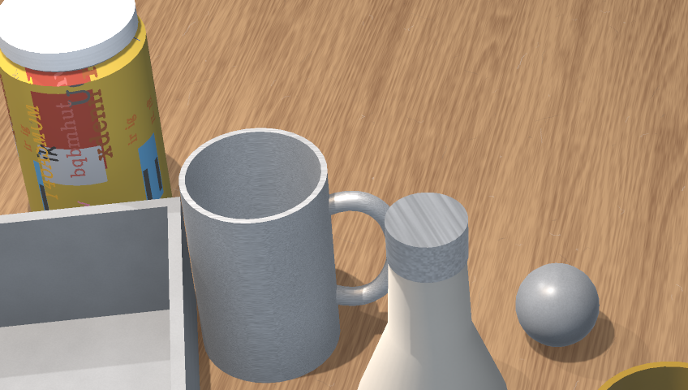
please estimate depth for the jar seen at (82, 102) 853 mm
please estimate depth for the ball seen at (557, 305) 844 mm
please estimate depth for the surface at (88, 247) 872 mm
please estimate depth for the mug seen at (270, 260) 811 mm
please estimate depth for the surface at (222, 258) 814 mm
